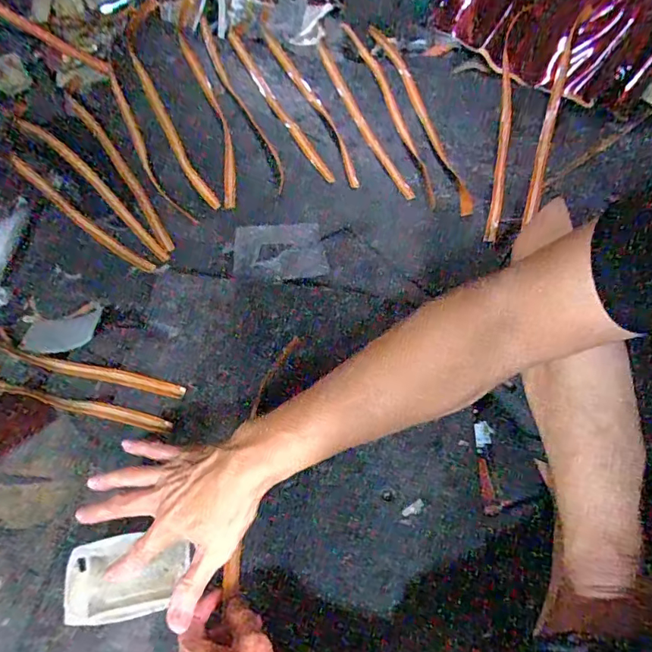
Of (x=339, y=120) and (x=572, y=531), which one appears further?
(x=339, y=120)

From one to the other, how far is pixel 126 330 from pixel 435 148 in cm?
55.0

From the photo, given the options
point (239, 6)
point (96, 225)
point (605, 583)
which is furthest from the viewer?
point (239, 6)

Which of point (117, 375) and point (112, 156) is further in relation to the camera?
point (112, 156)

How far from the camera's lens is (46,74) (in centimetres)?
85.7

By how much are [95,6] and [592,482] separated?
1123mm

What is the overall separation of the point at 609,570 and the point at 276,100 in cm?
80.4

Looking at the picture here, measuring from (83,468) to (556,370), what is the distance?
0.51m

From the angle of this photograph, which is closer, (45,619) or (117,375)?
(45,619)

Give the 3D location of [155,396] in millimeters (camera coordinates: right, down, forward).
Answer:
(-197, 82, 554)

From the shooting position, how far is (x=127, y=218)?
0.72 metres

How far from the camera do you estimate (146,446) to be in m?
0.45

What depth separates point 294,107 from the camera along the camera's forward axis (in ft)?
2.70

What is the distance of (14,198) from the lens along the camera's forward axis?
70.2cm

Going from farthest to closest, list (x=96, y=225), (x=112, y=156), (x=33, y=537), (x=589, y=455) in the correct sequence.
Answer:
(x=112, y=156) > (x=96, y=225) > (x=33, y=537) > (x=589, y=455)

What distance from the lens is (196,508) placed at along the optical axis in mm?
390

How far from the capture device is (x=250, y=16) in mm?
969

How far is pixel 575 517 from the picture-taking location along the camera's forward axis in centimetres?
43.2

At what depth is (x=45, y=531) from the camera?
0.50m

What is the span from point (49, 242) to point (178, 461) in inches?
17.97

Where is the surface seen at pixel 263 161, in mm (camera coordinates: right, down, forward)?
(-104, -273, 794)

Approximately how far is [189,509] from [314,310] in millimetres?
297

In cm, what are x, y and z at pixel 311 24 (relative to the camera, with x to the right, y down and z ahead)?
(-2.9, -61.5, 97.6)
